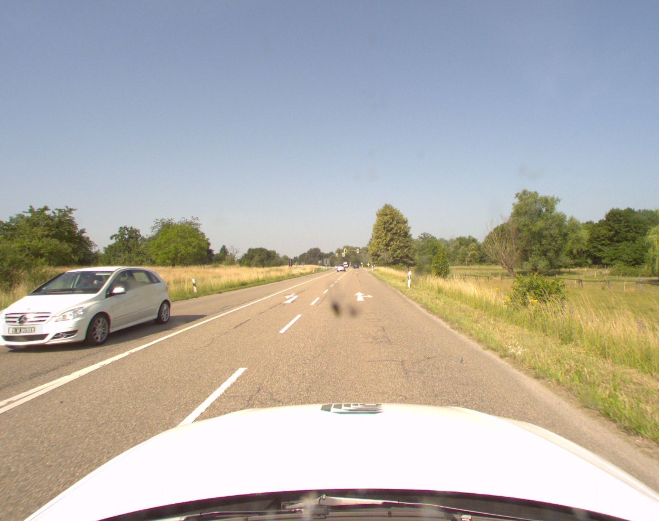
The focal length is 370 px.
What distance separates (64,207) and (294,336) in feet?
169

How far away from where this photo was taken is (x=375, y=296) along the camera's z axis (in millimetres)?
16990

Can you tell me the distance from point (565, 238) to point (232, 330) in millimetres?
76559

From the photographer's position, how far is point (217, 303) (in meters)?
16.2

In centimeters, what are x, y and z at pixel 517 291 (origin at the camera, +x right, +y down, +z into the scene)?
(601, 99, 1157)

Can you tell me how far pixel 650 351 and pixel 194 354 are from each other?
290 inches

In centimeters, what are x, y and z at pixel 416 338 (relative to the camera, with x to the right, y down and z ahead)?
(176, 156, 744)

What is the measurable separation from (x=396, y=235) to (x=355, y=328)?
69.6 meters

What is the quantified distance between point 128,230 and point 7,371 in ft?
268

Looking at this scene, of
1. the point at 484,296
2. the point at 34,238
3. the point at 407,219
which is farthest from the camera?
the point at 407,219

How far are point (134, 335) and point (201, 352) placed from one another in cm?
291

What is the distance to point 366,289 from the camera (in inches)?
856

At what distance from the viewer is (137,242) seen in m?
78.2

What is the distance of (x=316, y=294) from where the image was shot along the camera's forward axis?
19229 mm

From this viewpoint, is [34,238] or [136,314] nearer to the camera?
[136,314]

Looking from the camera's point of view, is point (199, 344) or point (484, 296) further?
point (484, 296)

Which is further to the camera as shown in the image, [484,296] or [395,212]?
[395,212]

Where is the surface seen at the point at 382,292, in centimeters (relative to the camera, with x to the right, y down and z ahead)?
(276, 164, 1893)

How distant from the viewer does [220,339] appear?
7.97 metres

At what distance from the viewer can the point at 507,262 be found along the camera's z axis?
234 ft

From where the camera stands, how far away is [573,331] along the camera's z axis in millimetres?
7376

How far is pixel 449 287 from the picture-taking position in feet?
63.4

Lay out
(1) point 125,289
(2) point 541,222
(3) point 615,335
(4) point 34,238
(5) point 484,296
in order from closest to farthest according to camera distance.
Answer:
(3) point 615,335 < (1) point 125,289 < (5) point 484,296 < (4) point 34,238 < (2) point 541,222
